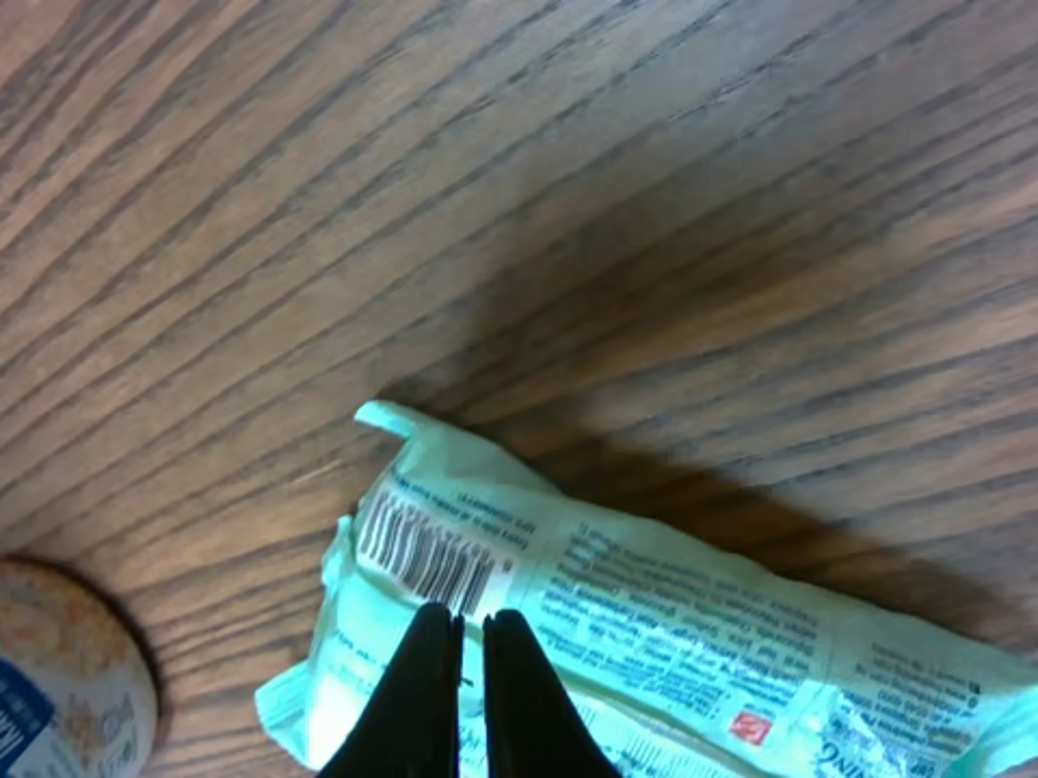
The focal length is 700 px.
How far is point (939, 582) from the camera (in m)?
0.12
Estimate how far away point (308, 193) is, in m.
0.13
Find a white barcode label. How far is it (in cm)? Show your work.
Position in the image: (444, 565)
Endpoints: (362, 519), (502, 601)
Size in the image = √((502 − 362)² + (601 − 519)²) = 162 px
Real size ≈ 3.0 cm
Distance = focal length × real size ÷ size in the image = 700 × 3.0 ÷ 162 = 13.0 cm
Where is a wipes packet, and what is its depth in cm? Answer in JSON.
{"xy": [738, 673], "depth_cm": 11.3}
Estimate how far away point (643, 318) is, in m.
0.12
